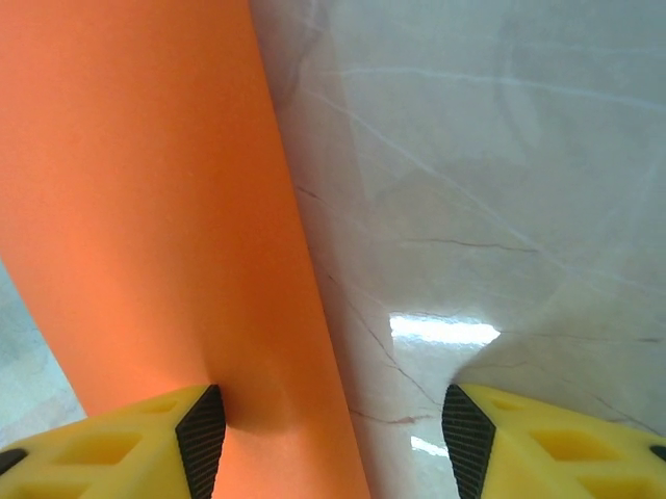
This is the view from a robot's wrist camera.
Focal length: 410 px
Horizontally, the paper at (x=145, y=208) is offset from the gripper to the left.
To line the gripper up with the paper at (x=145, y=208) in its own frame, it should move 4.0 cm to the left and 4.3 cm up.
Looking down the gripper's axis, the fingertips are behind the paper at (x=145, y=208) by 1.3 cm.
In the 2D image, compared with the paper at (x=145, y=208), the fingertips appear lower.
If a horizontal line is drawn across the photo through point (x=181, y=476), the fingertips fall above it.
